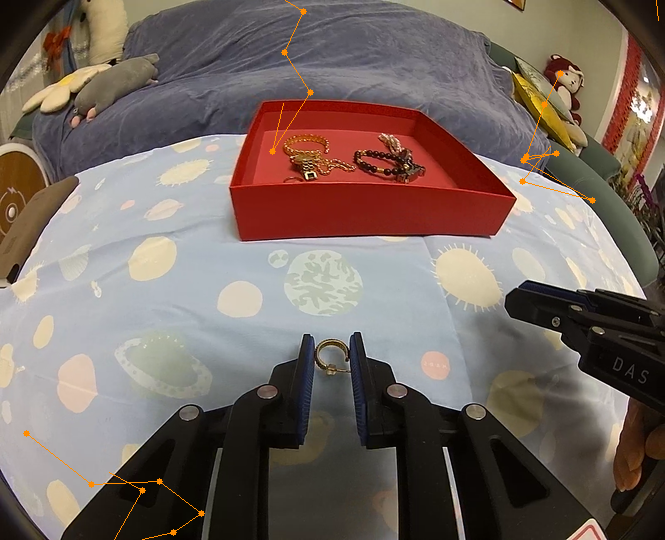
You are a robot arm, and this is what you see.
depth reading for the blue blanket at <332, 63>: 77.3 centimetres
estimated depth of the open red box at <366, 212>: 18.2 centimetres
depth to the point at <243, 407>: 7.0 centimetres
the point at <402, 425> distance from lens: 6.5 centimetres
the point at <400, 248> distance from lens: 19.9 centimetres
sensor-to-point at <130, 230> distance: 18.0 centimetres
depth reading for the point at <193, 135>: 60.9 centimetres
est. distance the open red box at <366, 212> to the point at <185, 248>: 14.1 centimetres
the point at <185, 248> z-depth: 17.5 centimetres
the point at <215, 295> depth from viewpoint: 15.4 centimetres
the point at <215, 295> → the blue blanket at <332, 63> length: 108.5 centimetres
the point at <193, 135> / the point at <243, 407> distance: 82.3 centimetres
